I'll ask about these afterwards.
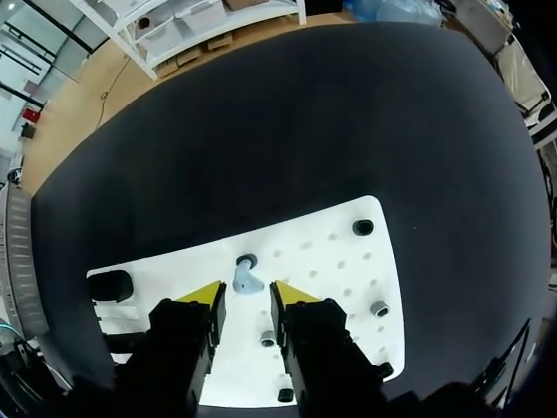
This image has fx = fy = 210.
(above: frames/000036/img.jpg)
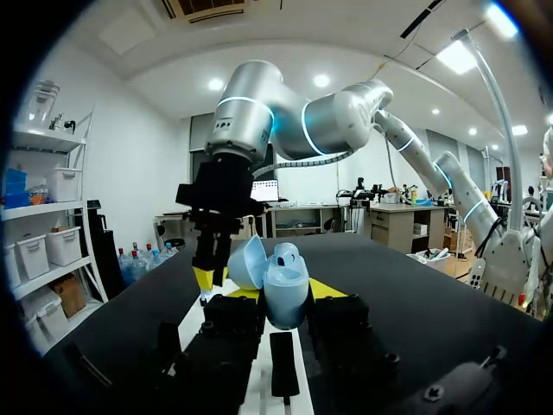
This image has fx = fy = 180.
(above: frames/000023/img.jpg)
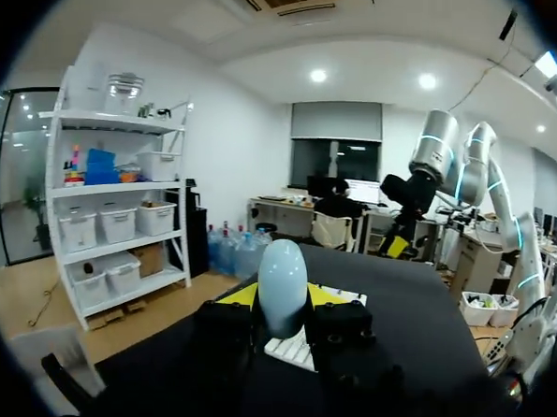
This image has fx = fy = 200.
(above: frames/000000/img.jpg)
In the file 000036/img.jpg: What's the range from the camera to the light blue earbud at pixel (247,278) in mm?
112 mm
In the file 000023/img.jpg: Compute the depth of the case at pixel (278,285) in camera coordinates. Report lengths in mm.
85 mm
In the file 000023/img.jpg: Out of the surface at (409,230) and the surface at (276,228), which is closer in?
the surface at (409,230)
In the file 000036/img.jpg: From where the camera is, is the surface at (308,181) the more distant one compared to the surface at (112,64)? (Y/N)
N
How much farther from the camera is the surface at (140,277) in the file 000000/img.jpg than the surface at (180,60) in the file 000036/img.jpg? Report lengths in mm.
247 mm
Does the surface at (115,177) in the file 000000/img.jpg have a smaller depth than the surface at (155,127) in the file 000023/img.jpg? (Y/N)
Y
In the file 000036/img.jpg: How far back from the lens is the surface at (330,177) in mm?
150 mm
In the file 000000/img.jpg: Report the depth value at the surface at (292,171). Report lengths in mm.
3445 mm
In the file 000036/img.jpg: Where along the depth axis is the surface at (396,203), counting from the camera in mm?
141 mm
